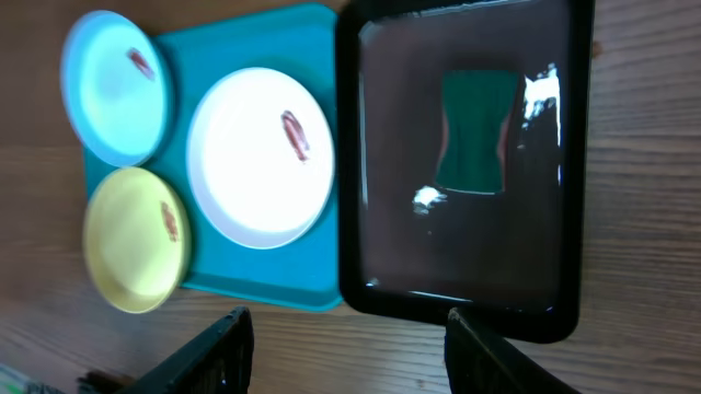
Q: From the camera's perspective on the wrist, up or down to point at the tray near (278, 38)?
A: Head up to aim at the tray near (278, 38).
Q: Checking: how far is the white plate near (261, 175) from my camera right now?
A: Somewhere near 386 millimetres.
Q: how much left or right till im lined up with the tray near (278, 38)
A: Roughly 73 millimetres to the left for the tray near (278, 38).
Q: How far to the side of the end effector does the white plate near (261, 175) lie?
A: For the white plate near (261, 175): 95 millimetres to the left.
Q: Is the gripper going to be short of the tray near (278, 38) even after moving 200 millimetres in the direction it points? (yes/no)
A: yes
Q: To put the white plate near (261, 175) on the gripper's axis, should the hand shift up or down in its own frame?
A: To aim directly at the white plate near (261, 175), the end effector must shift, in its own frame, down.
